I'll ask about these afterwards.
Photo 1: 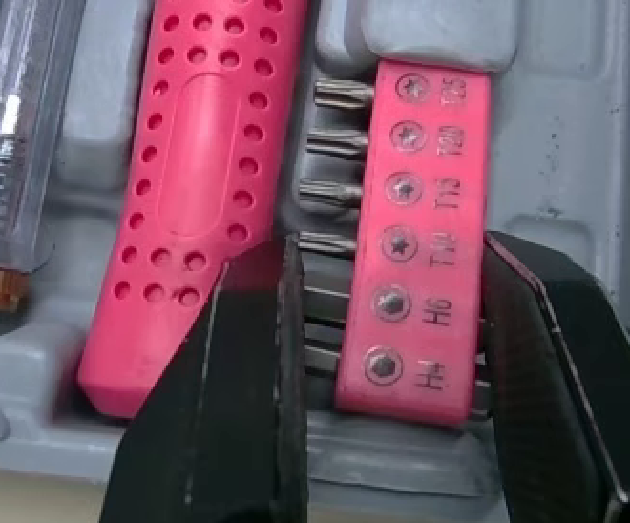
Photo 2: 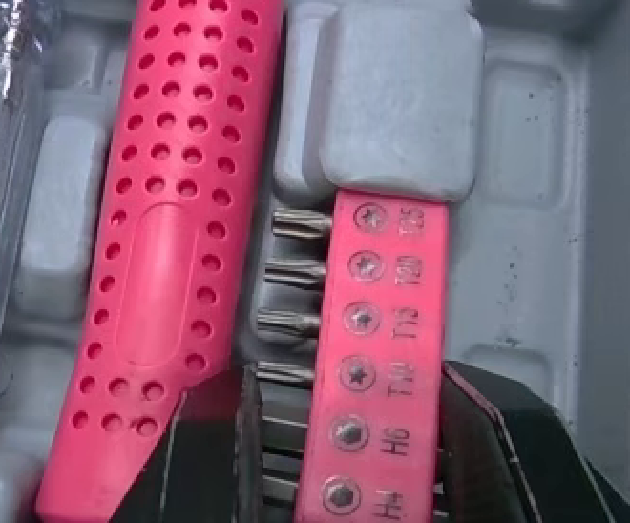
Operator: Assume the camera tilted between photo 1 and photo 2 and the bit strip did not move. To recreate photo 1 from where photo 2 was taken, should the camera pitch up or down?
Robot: Down.
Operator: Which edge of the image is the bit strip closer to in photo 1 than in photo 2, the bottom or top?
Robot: Top.
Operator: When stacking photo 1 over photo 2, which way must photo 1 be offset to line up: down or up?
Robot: Down.
